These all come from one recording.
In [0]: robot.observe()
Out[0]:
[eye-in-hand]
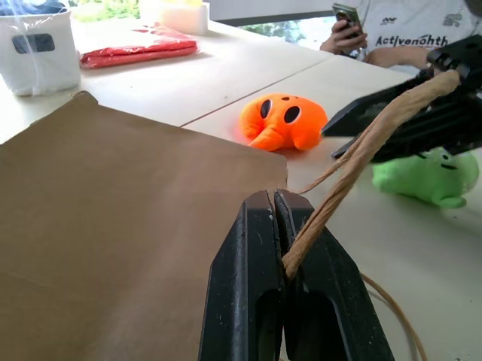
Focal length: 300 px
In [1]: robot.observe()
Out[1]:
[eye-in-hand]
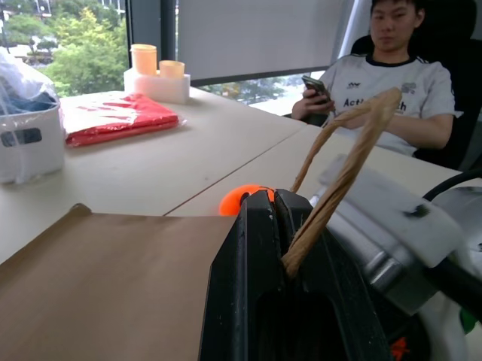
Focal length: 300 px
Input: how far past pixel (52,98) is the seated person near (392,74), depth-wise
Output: 21.9 inches
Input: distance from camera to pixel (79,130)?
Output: 18.2 inches
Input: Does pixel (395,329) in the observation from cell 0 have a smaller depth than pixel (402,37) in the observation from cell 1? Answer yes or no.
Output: yes
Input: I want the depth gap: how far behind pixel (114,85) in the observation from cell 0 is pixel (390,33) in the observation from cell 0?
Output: 18.1 inches
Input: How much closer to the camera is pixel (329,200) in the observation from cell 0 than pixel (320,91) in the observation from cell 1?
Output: 34.3 inches
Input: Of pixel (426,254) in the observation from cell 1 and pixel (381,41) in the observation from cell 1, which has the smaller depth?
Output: pixel (426,254) in the observation from cell 1
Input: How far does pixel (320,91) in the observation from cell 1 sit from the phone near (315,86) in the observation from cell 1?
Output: 1.0 inches
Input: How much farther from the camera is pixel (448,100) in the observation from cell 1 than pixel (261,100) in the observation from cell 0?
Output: 22.5 inches
